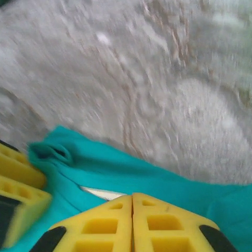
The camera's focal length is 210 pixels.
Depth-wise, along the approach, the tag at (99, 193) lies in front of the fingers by 2 inches.
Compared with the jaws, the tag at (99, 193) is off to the left.
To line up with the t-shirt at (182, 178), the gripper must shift right.
